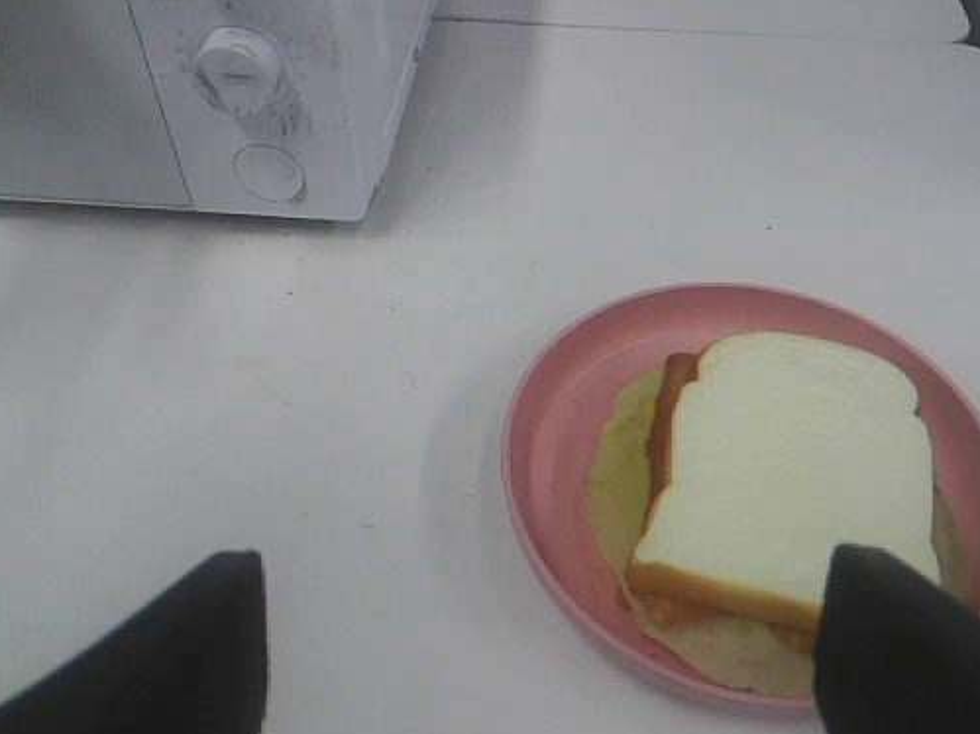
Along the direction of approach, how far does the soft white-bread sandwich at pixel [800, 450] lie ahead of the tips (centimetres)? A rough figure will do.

Approx. 25 cm.

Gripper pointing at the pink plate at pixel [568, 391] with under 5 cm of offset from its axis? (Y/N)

N.

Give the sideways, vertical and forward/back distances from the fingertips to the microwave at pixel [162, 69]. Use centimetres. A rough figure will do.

17 cm to the left, 4 cm up and 39 cm forward.

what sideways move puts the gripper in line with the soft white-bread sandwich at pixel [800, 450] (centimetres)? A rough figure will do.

11 cm to the right.

